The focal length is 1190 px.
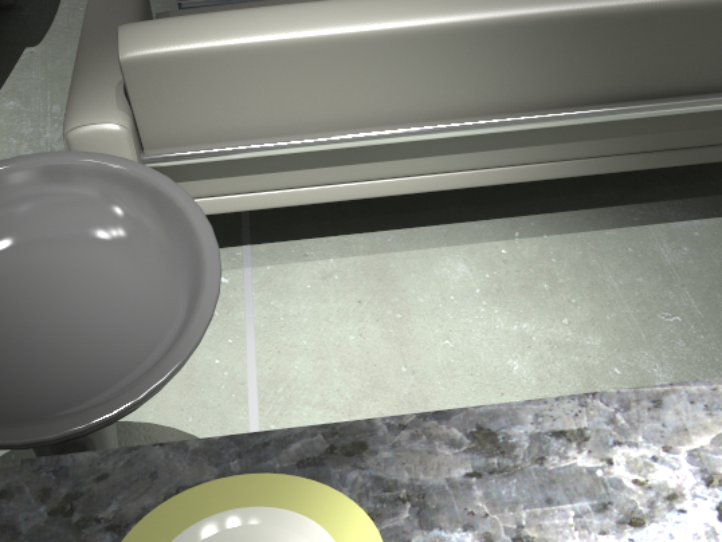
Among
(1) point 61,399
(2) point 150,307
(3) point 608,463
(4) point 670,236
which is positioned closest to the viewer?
(3) point 608,463

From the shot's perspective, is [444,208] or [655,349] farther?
[444,208]

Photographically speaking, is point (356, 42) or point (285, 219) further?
point (285, 219)

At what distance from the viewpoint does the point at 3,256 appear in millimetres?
1602

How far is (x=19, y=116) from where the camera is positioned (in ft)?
12.4

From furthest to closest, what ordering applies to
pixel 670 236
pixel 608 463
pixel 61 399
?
pixel 670 236 → pixel 61 399 → pixel 608 463

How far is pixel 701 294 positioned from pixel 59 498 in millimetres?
2085

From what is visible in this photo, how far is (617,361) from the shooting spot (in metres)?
2.62

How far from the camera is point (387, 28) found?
249 centimetres

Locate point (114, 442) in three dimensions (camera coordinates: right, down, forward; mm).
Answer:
(-329, 229, 1593)

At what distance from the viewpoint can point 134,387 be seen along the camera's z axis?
54.0 inches

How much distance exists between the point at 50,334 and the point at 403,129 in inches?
52.5

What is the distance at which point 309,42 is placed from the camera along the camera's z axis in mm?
2485

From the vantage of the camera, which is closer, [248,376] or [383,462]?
[383,462]

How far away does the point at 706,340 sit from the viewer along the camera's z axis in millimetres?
2662

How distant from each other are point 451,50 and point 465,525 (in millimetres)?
1728

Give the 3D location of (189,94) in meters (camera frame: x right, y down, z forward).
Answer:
(-0.36, -0.37, 2.56)

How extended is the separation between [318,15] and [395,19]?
0.16 metres

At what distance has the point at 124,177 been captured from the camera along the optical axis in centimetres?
160

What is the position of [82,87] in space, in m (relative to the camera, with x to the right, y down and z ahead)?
(-0.61, -0.40, 2.67)

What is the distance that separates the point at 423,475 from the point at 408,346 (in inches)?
67.2

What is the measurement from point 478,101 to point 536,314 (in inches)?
20.2

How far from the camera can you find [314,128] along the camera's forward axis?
2.68 metres
